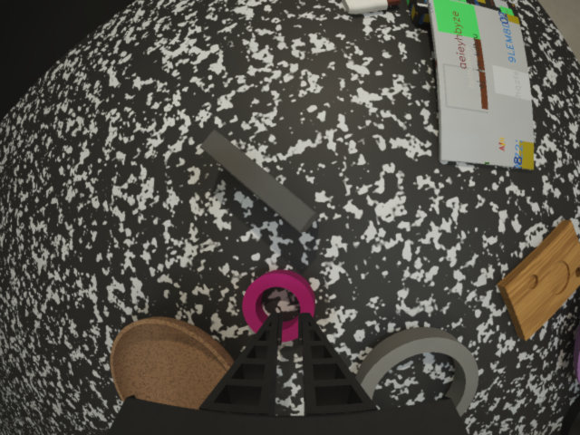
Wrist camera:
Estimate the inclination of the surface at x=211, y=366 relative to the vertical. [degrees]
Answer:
About 90 degrees.
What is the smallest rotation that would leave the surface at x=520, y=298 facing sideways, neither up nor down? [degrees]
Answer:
About 90 degrees.
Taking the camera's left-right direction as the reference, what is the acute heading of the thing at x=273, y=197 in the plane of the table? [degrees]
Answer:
About 40 degrees.
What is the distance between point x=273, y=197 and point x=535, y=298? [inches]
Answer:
About 8.9 inches.
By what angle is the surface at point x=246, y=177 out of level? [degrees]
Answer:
About 0 degrees.
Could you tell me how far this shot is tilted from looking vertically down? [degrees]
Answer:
About 8 degrees.
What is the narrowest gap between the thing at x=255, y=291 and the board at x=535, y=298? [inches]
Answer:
About 5.9 inches.
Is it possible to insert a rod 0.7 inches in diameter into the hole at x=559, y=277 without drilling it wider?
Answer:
Yes.
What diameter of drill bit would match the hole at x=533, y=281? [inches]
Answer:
About 0.5 inches.
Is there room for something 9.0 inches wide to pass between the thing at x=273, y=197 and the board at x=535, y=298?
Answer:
No.
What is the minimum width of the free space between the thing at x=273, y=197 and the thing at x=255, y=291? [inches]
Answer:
About 1.2 inches.
